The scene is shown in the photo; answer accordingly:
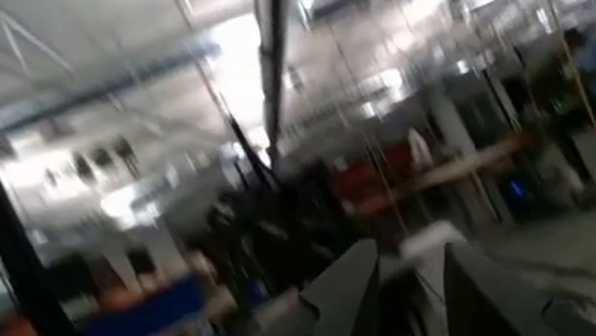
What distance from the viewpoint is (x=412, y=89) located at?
459.6cm

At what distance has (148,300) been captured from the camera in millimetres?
2240

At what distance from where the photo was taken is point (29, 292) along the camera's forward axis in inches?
31.53

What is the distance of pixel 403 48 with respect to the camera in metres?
4.601

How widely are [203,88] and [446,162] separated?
7.870 ft

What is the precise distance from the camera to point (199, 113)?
4.371 metres

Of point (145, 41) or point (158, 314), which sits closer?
point (158, 314)

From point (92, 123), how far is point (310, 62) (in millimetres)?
1941

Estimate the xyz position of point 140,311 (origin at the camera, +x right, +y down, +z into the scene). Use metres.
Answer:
(-0.703, 0.656, 2.220)

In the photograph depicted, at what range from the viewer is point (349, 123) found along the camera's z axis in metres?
4.642

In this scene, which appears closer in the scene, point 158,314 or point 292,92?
point 158,314

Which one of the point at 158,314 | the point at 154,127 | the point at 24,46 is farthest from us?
the point at 154,127

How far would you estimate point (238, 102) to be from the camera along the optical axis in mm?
4416

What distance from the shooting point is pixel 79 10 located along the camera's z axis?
3176mm

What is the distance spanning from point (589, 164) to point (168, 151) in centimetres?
402.2

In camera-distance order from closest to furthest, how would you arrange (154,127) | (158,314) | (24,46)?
(158,314), (24,46), (154,127)

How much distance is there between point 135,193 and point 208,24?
5.323ft

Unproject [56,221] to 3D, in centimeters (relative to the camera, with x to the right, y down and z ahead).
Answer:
(-192.9, 43.6, 405.4)

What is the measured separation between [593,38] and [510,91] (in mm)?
892

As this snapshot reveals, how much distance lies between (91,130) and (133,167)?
452mm

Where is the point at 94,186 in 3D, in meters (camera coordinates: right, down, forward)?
(-1.693, 0.159, 4.200)

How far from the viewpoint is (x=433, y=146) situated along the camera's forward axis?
458.4 centimetres
